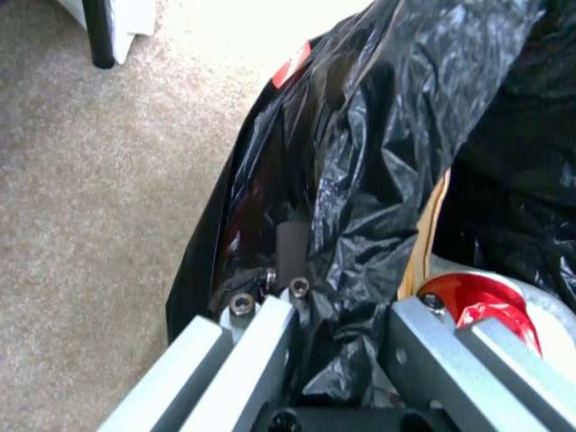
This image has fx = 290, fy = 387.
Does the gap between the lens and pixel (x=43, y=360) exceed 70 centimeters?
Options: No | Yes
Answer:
No
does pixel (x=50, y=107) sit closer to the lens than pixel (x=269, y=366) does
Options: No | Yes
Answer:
No
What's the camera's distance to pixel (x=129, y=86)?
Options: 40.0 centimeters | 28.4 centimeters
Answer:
40.0 centimeters
